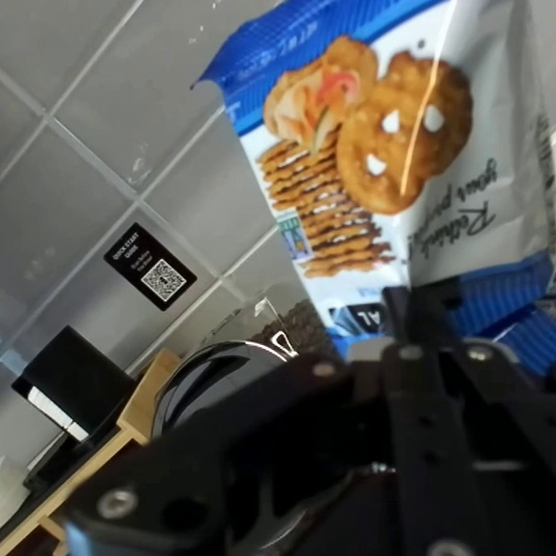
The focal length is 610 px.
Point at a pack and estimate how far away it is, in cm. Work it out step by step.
Pixel: (392, 137)
Opposite edges: (265, 196), (550, 154)
Span in pixels = sqrt((550 - 265)^2 + (196 - 154)^2) = 288 px
True span: about 7.4 cm
Distance = focal length * true span / span in pixels = 610 * 7.4 / 288 = 15.7 cm
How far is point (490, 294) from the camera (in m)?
0.159
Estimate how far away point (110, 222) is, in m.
0.548
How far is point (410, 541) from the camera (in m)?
0.071
